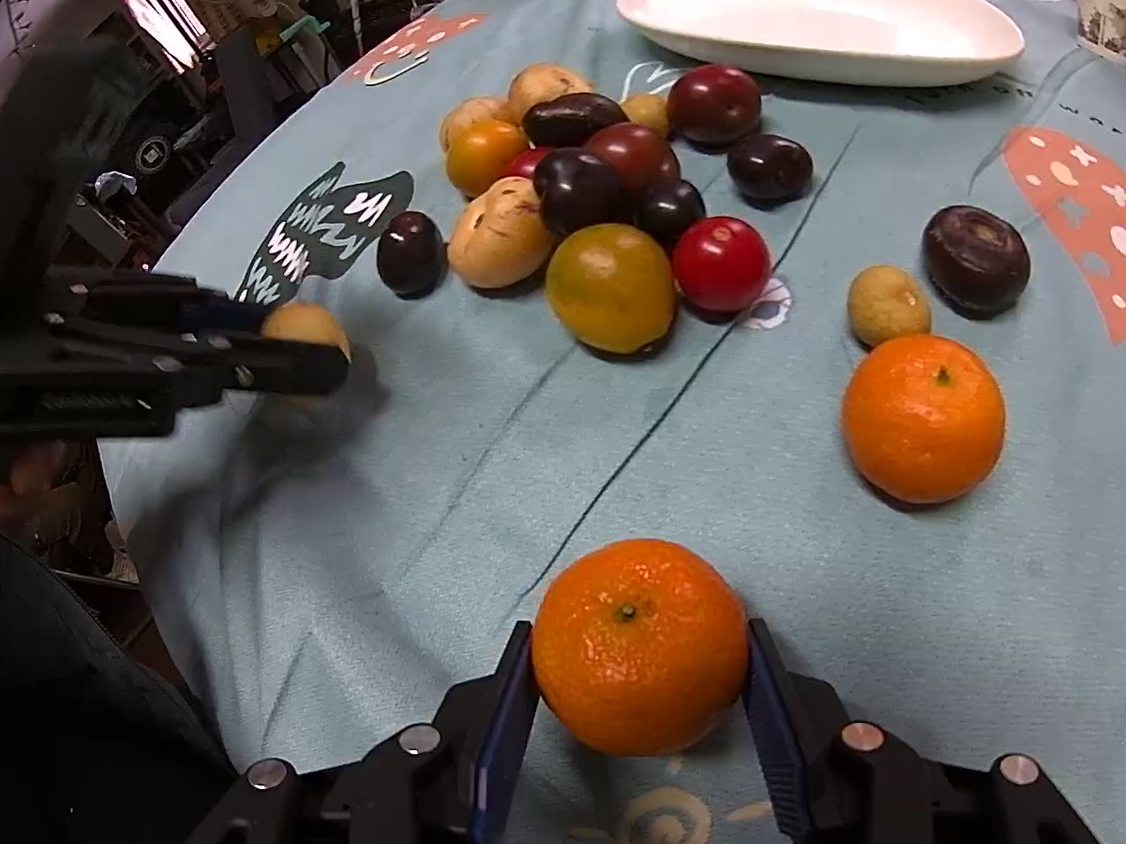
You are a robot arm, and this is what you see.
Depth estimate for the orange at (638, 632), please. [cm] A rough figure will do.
approx. 10 centimetres
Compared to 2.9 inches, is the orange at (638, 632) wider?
nope
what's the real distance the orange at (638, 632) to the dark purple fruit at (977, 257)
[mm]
approx. 156 millimetres
